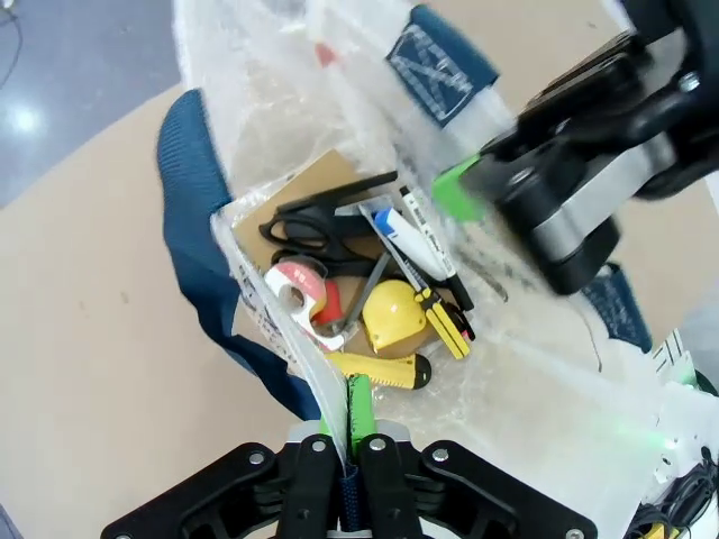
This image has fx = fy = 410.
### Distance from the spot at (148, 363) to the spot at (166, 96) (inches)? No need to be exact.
12

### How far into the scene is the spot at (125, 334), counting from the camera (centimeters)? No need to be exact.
39

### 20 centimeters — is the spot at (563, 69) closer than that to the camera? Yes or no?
no

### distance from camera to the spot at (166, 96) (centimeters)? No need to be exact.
41

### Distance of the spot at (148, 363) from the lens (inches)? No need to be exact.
15

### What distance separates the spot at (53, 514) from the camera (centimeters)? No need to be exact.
35

